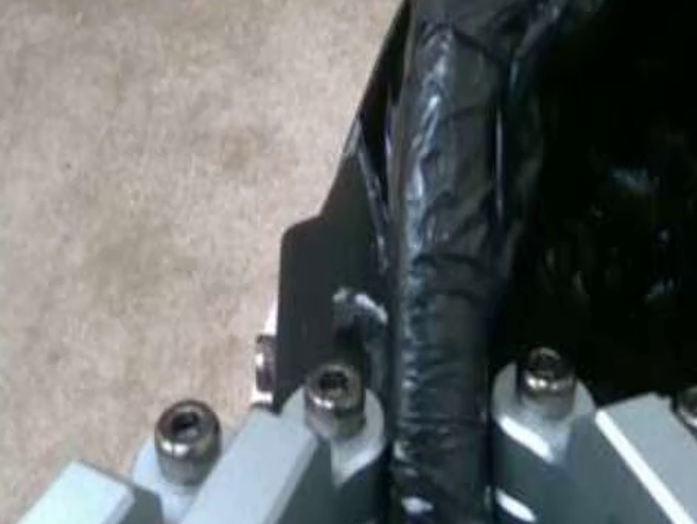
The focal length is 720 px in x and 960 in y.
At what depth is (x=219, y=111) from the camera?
681mm

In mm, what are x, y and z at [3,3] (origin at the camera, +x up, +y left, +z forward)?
(228, 405, 805)

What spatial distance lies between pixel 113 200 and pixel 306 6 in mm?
263

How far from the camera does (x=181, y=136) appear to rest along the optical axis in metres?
0.669

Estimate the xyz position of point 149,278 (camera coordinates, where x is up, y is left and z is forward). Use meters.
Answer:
(-0.010, 0.165, 0.585)

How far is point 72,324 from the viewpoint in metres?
0.568

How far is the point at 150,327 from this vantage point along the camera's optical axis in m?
0.561

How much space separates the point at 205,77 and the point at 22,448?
32.5 cm

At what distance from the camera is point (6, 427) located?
0.523 m

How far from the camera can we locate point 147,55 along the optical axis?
28.95 inches

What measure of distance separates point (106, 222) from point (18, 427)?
15.8cm

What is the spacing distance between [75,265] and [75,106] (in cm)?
16.6

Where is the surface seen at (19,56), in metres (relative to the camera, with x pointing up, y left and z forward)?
(0.168, 0.359, 0.751)

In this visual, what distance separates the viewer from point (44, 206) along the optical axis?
63.6 centimetres

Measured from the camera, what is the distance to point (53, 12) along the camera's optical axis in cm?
78.7

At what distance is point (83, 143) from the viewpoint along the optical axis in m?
0.675

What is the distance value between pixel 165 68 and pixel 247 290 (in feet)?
0.817

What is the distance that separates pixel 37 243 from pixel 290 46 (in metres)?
0.285
